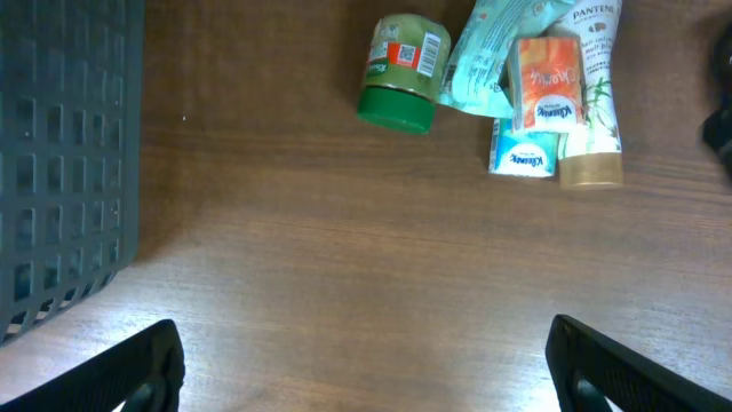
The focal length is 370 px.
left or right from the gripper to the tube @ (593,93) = right
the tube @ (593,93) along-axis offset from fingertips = 24 cm
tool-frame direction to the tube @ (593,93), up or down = up
